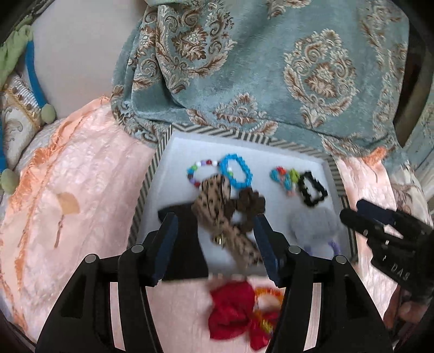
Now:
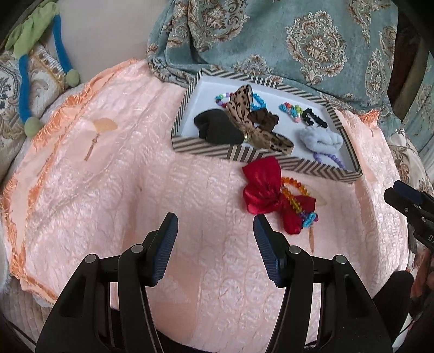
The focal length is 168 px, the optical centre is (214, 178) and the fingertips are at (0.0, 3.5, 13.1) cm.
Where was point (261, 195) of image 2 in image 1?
[229, 322]
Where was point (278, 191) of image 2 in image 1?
[250, 313]
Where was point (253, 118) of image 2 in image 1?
[232, 208]
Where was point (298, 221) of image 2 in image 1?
[266, 339]
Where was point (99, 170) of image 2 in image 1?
[69, 268]
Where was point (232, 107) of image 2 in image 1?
[202, 205]
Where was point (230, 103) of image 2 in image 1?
[201, 195]
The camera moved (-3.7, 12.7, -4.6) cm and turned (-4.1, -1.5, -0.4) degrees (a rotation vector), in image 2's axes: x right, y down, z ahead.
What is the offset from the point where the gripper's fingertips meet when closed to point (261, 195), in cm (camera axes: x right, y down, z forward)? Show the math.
Same point in image 1: (229, 322)
Lens distortion: too large to triangulate
Depth ≈ 18.8 cm
Right of the camera = (x - centre x) * depth / focal length = (261 - 214) * 18.8 / 168 = 5.3 cm
Down from the camera = (y - centre y) * depth / focal length = (195 - 178) * 18.8 / 168 = 1.9 cm
From the fingertips = (right, down, depth) - fingertips = (5.3, 1.9, 18.8) - (0.0, 3.5, 13.1) = (5.3, -1.6, 5.7) cm
Between the fingers? no
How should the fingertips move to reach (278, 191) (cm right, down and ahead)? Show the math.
Same point in image 1: (250, 313)
Lens distortion: too large to triangulate
Depth ≈ 19.2 cm
Right of the camera ≈ 7.7 cm
Down from the camera ≈ 1.6 cm
From the fingertips = (right, down, depth) - fingertips = (7.7, 1.6, 19.2) - (0.0, 3.5, 13.1) = (7.7, -1.9, 6.1) cm
Between the fingers? no
